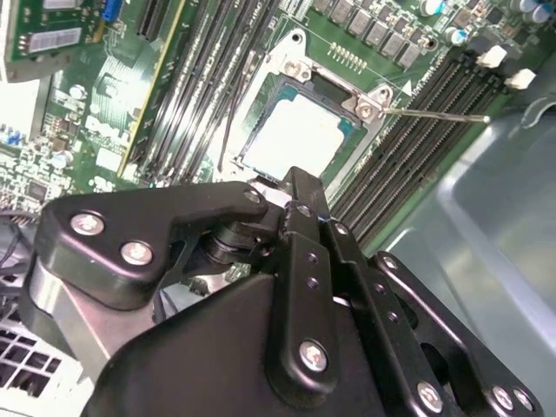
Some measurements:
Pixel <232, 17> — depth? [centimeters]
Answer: 17.1 cm from the camera.
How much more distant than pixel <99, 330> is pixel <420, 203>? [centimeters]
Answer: Depth difference is 16.3 cm.
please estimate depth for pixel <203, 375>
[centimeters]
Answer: I'd say 5.6 cm.
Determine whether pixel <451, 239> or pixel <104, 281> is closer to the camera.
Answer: That's pixel <104, 281>.
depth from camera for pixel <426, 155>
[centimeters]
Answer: Approximately 20.7 cm.
